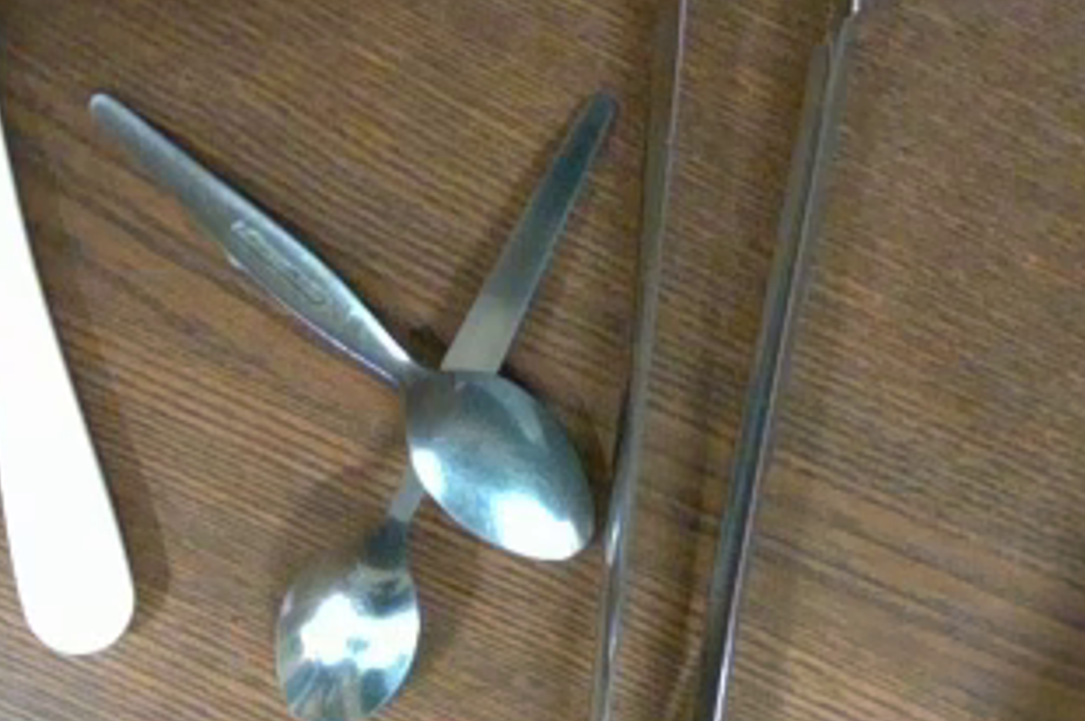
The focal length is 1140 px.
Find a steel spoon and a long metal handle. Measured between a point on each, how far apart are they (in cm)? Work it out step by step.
Steel spoon: at (491, 449), depth ≈ 22.0 cm
Long metal handle: at (267, 253), depth ≈ 22.9 cm
Difference across the image ≈ 6.0 cm
Depth difference = 22.9 - 22.0 = 0.9 cm
Distance = √(difference across the image² + depth difference²) = √(6.0² + 0.9²) = 6.1 cm
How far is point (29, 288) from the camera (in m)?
0.23
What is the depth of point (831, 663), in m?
0.23
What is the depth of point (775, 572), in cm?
23.2
